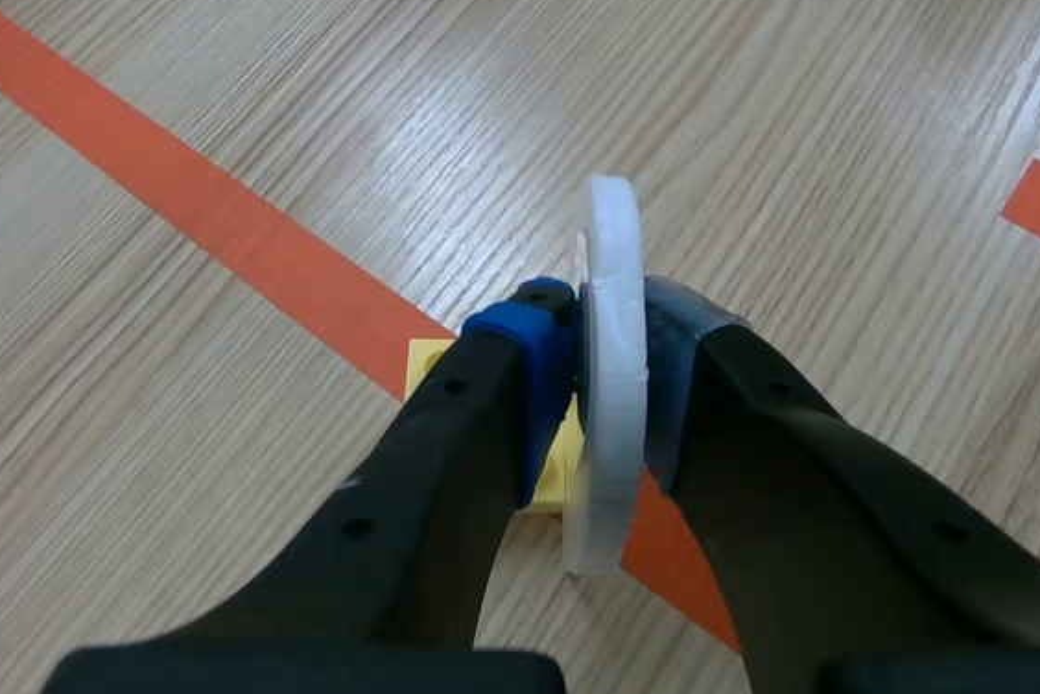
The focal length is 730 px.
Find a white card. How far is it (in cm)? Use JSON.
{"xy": [609, 360], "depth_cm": 9.1}
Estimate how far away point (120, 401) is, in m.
0.174
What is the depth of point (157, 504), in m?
0.163
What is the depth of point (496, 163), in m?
0.189
